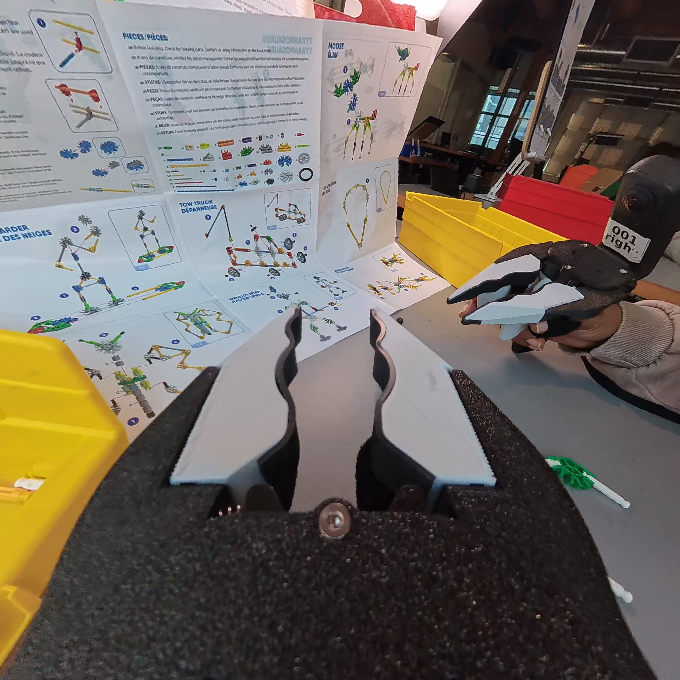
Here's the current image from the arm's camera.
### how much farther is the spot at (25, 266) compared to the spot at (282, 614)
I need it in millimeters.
235 mm

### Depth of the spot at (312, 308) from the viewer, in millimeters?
368 mm

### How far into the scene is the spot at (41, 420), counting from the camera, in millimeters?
142 mm

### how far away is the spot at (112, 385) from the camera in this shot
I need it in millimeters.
224 mm

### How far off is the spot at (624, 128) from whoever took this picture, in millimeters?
4646 mm

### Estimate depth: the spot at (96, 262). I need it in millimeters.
309 mm

